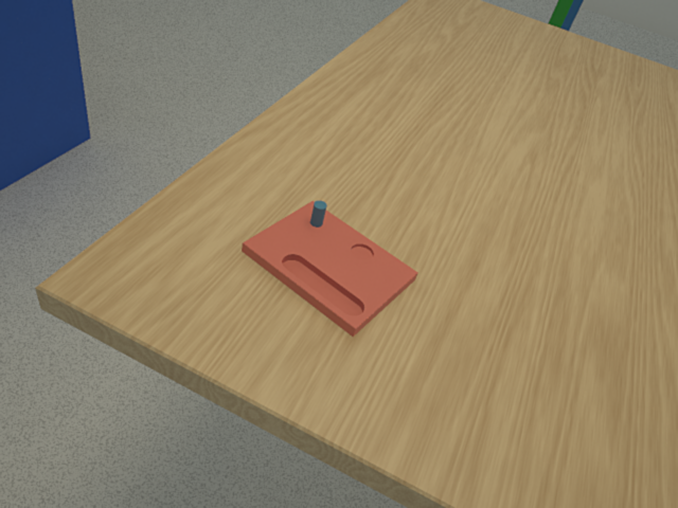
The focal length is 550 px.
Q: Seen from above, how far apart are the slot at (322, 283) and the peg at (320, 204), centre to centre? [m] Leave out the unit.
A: 0.079
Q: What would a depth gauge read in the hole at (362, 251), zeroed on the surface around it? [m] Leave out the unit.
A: 0.004
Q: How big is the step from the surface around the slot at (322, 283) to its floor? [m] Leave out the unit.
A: 0.008
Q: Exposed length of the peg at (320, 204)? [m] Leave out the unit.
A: 0.023
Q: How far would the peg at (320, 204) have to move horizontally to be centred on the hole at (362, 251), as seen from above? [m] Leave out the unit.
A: 0.054
